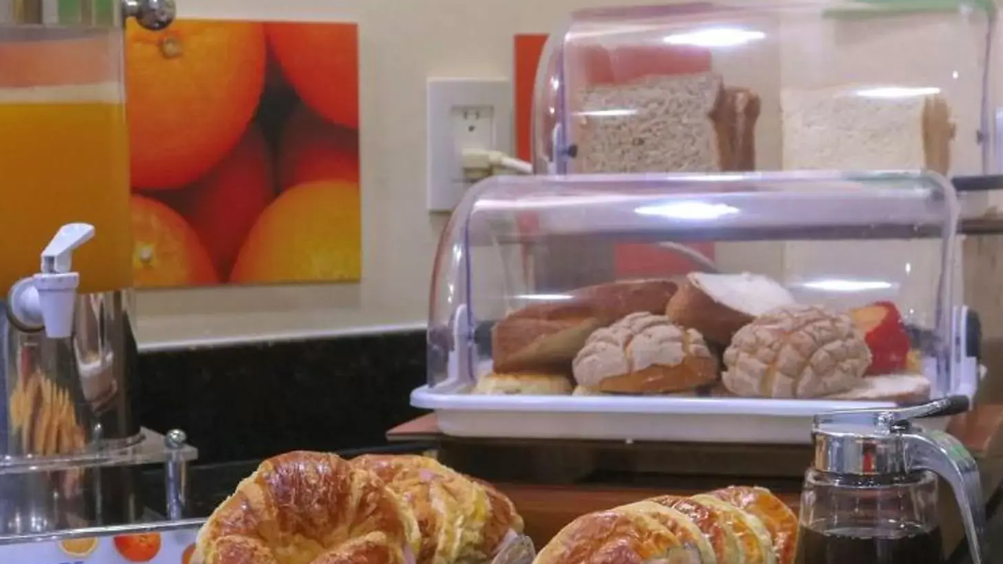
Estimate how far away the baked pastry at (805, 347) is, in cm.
136.9
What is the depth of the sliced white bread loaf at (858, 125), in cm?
165.7
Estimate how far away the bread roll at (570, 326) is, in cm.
147.9
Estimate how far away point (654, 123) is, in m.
1.689
